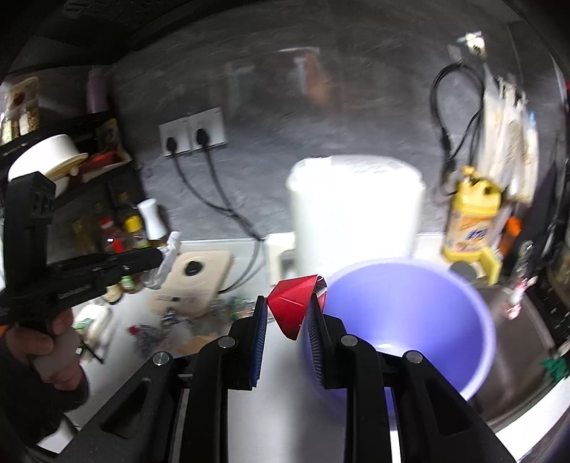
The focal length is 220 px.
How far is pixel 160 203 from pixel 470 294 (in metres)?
0.695

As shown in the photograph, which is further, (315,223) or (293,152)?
(293,152)

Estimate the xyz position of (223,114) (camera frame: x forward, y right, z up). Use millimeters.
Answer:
(411, -136, 286)

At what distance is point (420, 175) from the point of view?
0.425 m

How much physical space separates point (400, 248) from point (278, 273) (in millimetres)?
244

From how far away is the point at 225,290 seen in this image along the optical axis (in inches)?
18.80

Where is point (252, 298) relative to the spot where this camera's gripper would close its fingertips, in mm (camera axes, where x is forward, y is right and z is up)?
(326, -72, -81)

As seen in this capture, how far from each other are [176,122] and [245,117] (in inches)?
6.80

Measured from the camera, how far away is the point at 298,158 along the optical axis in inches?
17.82

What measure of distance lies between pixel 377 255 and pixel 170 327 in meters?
0.372

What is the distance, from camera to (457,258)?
17.01 inches

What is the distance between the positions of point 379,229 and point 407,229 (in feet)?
0.149

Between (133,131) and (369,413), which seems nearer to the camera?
(369,413)

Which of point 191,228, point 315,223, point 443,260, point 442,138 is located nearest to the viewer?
point 315,223

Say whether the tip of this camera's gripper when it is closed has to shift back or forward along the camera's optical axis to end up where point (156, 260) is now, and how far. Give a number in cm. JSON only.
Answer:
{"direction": "forward", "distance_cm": 4.7}

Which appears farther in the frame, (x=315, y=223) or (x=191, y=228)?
(x=191, y=228)

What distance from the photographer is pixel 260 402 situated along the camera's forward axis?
0.847 feet

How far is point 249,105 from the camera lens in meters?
0.397

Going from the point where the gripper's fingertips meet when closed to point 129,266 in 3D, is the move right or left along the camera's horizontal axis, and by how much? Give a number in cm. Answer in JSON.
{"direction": "left", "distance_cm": 13.0}

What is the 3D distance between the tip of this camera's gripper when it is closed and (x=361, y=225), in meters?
0.171

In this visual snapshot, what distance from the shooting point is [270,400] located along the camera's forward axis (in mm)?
261

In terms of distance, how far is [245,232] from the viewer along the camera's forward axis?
565 mm

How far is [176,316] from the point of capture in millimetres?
365

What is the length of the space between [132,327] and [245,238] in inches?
14.16

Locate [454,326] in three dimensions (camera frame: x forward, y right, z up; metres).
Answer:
(0.186, 0.196, -0.096)

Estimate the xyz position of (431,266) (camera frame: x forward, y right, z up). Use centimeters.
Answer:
(22.1, 17.5, -2.8)

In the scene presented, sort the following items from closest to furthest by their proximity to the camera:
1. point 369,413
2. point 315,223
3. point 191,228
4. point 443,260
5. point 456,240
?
point 369,413, point 315,223, point 456,240, point 443,260, point 191,228
